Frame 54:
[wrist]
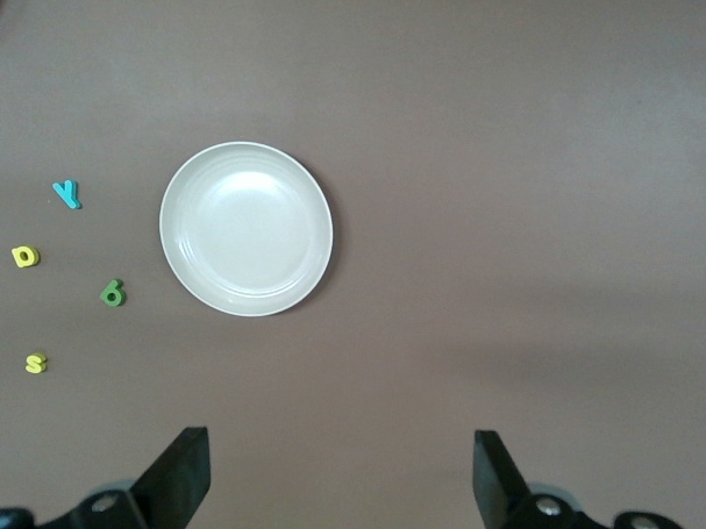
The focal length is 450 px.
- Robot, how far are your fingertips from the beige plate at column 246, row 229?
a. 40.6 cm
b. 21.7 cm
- a
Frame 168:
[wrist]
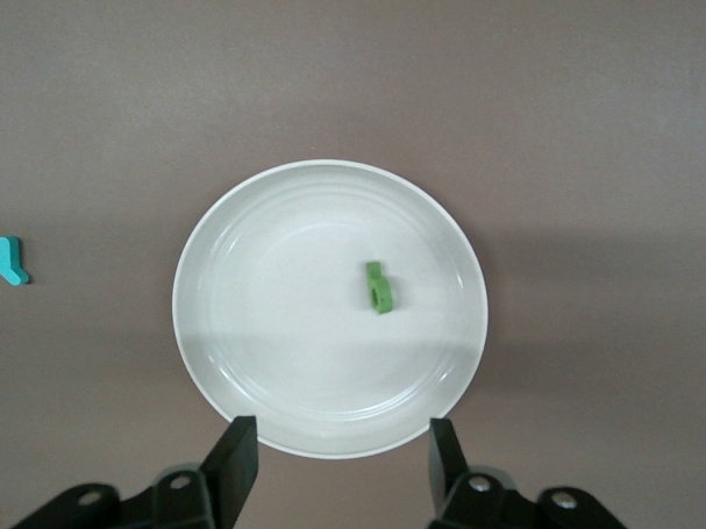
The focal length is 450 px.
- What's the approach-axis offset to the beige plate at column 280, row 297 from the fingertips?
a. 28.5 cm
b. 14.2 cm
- b
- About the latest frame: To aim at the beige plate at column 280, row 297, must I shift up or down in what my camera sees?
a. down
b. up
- b
